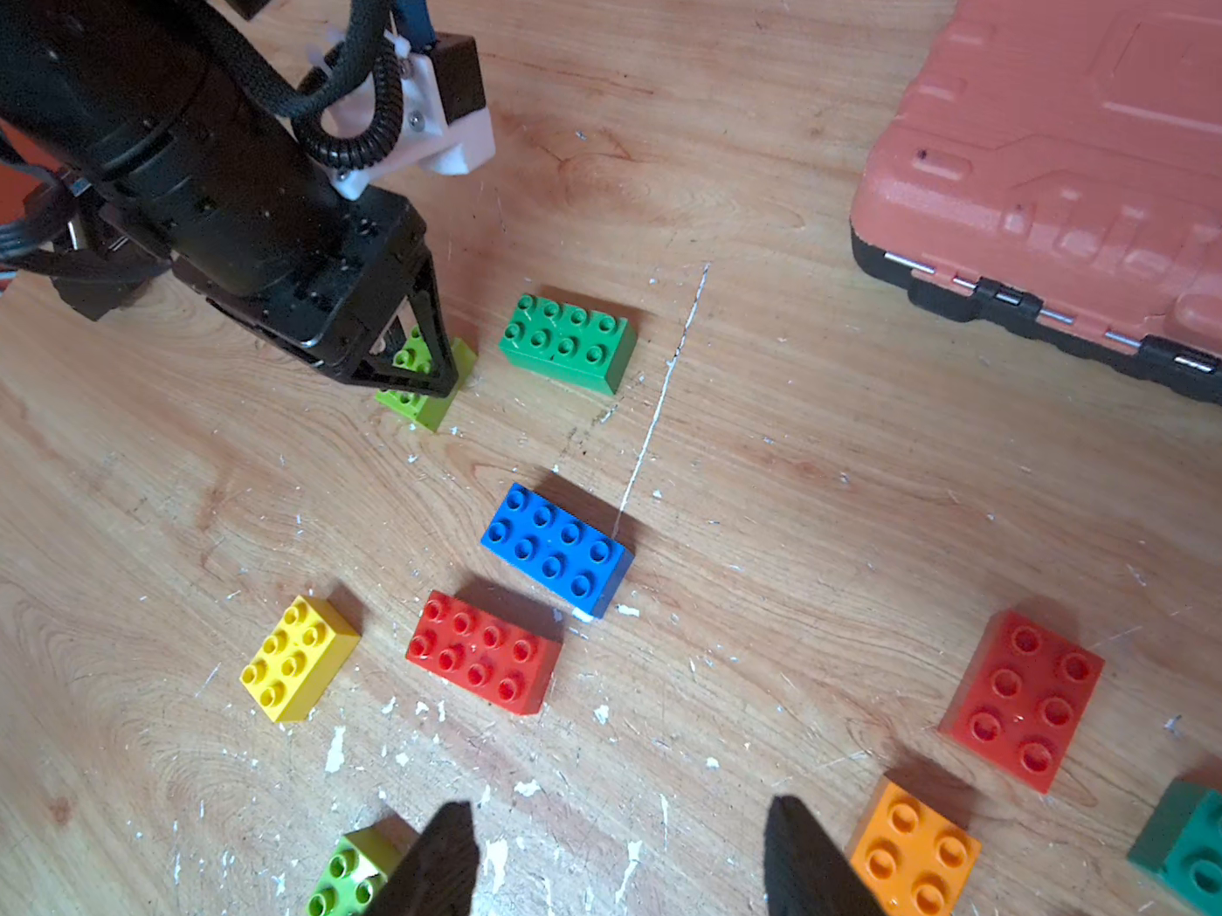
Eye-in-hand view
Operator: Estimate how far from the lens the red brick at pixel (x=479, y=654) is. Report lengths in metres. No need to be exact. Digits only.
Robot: 0.26
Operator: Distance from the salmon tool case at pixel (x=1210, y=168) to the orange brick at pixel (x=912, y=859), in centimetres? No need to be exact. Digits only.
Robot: 24
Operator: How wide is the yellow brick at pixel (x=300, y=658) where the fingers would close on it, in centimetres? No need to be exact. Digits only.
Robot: 4
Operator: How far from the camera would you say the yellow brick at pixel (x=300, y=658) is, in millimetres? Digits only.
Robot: 285
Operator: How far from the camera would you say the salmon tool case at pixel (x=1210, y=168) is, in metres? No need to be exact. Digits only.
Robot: 0.20
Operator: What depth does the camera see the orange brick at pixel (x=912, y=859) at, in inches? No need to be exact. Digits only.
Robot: 8
